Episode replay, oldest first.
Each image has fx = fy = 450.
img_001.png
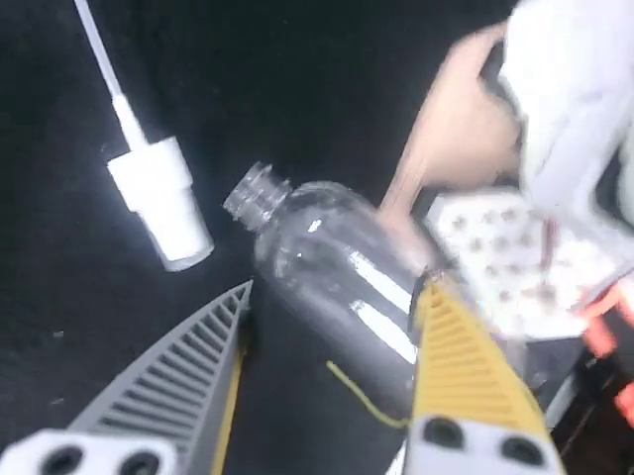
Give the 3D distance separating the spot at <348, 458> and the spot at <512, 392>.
The distance separating the spot at <348, 458> and the spot at <512, 392> is roughly 130 mm.
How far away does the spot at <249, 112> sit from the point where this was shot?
The range from the camera to the spot at <249, 112> is 173 mm.
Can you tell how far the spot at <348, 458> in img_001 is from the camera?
The spot at <348, 458> in img_001 sits 198 mm from the camera.
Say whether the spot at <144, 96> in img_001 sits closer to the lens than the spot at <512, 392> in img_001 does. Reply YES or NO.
NO
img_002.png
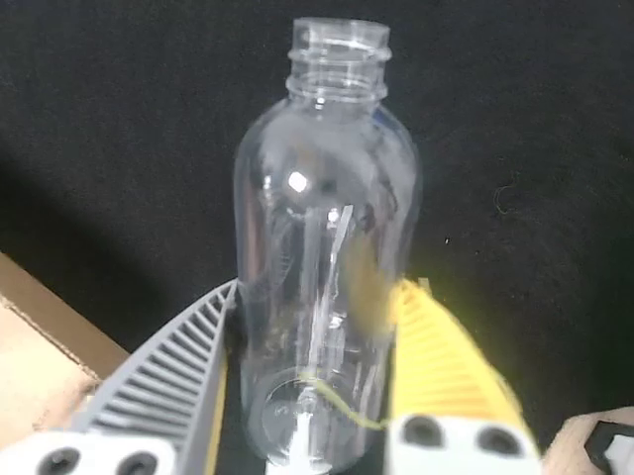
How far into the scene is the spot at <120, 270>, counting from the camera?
Relative to the camera, the spot at <120, 270> sits at a depth of 203 mm.
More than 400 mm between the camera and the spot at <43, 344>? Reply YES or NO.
NO
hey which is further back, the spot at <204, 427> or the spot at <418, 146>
Comparing how far the spot at <204, 427> and the spot at <418, 146> are from the camera, the farther is the spot at <418, 146>.
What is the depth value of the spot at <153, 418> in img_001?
The estimated depth of the spot at <153, 418> in img_001 from the camera is 83 mm.
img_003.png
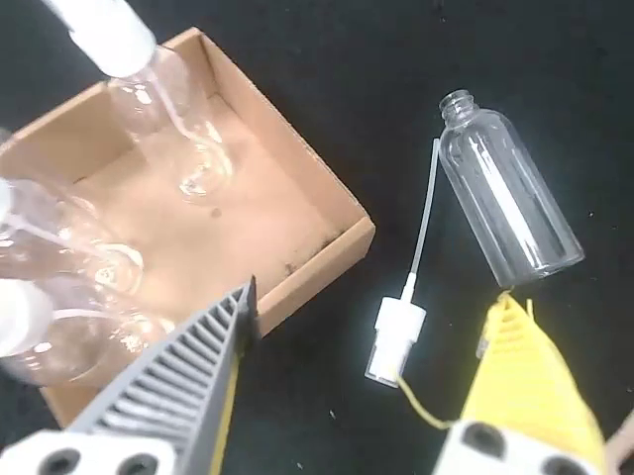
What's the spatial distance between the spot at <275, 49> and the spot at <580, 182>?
The actual distance between the spot at <275, 49> and the spot at <580, 182> is close to 224 mm.
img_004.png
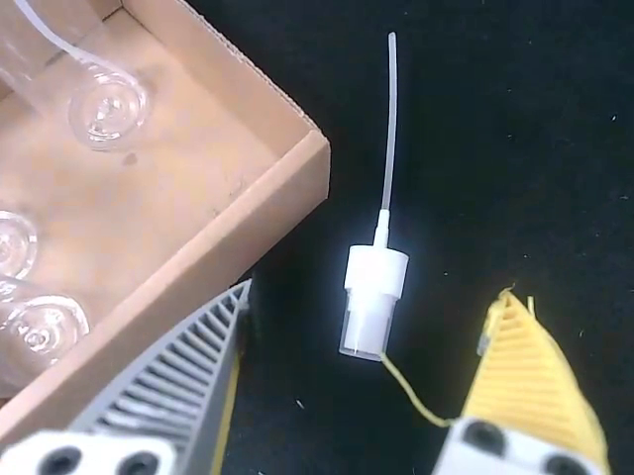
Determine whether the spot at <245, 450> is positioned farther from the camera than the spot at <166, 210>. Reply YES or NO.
NO
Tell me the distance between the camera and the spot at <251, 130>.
In this image, the depth of the spot at <251, 130> is roughly 220 mm.
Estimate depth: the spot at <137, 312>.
The distance from the camera to the spot at <137, 312> is 143 mm.
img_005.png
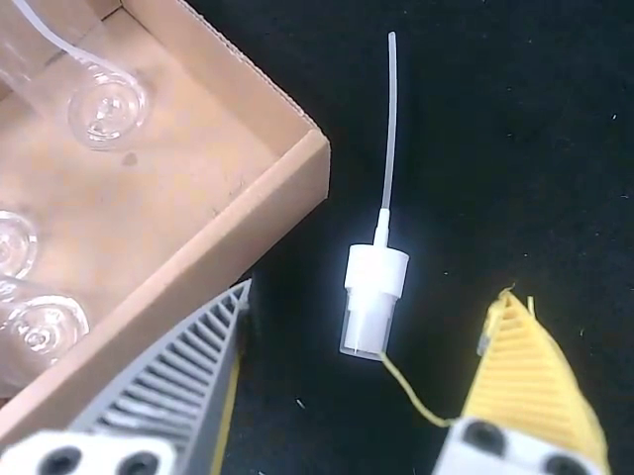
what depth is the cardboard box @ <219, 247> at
From the lens, the cardboard box @ <219, 247> is about 157 mm away.
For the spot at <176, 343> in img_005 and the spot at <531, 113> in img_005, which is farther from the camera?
Of the spot at <176, 343> in img_005 and the spot at <531, 113> in img_005, the more remote from the camera is the spot at <531, 113> in img_005.
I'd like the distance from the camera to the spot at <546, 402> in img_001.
By my estimate, the spot at <546, 402> in img_001 is 186 mm from the camera.
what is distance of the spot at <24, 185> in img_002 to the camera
Measured from the camera, the spot at <24, 185> in img_002 is 213 mm away.
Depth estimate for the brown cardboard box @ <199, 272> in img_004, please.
The range from the camera to the brown cardboard box @ <199, 272> in img_004 is 158 mm.
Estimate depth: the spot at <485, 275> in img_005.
Looking through the camera, the spot at <485, 275> in img_005 is about 191 mm away.
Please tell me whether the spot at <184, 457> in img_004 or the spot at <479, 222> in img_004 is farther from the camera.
Of the two, the spot at <184, 457> in img_004 and the spot at <479, 222> in img_004, the farther is the spot at <479, 222> in img_004.
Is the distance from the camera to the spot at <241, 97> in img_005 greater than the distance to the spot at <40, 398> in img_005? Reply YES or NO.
YES
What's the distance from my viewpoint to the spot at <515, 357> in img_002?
The estimated depth of the spot at <515, 357> in img_002 from the camera is 195 mm.
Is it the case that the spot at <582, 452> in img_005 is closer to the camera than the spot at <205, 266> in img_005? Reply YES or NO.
YES
